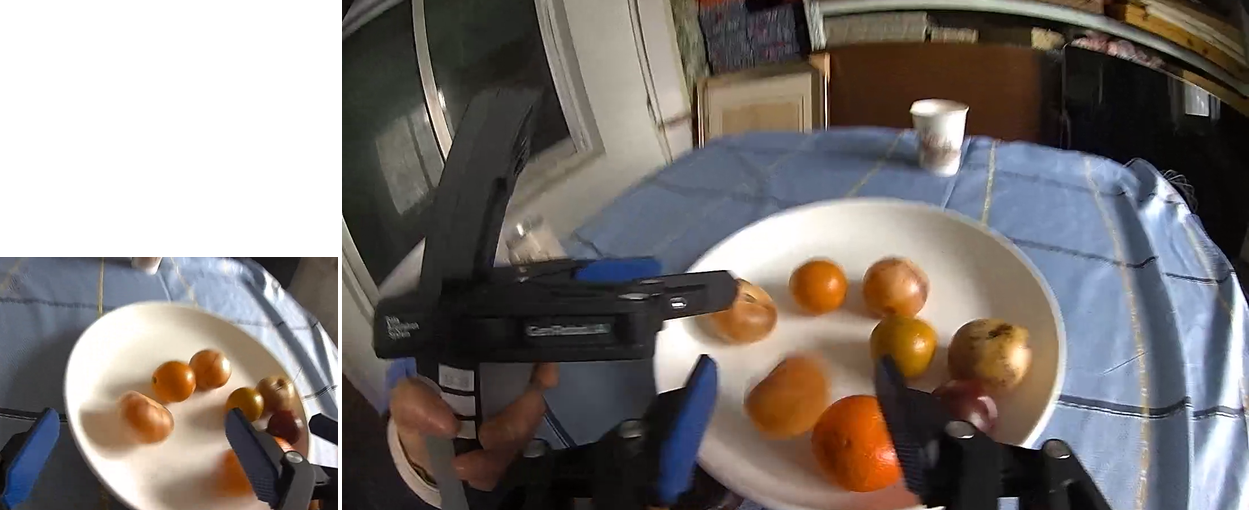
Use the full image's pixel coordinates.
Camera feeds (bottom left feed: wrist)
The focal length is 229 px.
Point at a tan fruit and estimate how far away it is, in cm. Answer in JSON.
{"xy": [147, 417], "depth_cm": 15.4}
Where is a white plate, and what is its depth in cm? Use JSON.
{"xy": [108, 342], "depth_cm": 22.6}
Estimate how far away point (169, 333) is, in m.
0.275
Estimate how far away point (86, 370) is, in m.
0.191
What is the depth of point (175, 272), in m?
0.450
